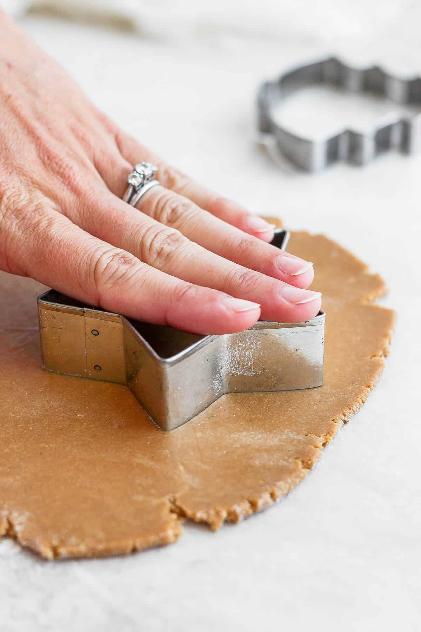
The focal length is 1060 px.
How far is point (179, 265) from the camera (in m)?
0.331
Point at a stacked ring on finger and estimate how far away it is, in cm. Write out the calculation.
Pixel: (140, 182)
Opposite edges: (128, 203), (151, 163)
Apparent size = sqrt((151 - 128)^2 + (203 - 163)^2) = 46 px
True size ≈ 1.6 cm
Depth = focal length * true size / apparent size = 1060 * 1.6 / 46 = 36.9 cm
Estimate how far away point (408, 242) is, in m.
0.421
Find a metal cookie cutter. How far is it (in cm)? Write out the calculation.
Pixel: (179, 356)
Opposite edges: (43, 346), (320, 366)
Apparent size = sqrt((320 - 43)^2 + (366 - 346)^2) = 278 px
True size ≈ 8.5 cm
Depth = focal length * true size / apparent size = 1060 * 8.5 / 278 = 32.4 cm
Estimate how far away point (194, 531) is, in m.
0.295
